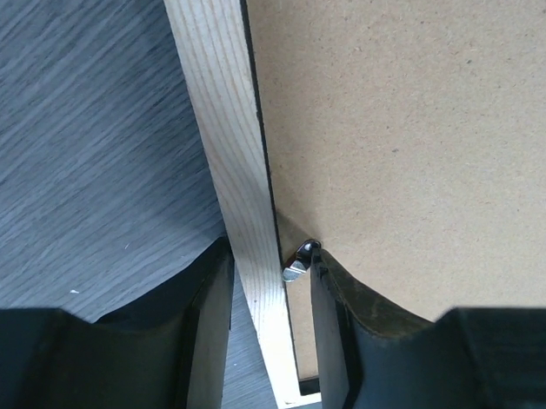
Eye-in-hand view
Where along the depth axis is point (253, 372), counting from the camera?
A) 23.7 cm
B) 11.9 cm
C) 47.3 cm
A
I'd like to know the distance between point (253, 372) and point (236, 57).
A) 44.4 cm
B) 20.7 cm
B
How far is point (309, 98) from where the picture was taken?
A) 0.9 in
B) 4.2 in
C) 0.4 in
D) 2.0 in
B
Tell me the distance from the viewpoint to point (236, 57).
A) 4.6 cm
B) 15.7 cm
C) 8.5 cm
C
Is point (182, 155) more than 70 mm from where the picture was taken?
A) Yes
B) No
A
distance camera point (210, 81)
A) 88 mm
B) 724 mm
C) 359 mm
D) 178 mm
A
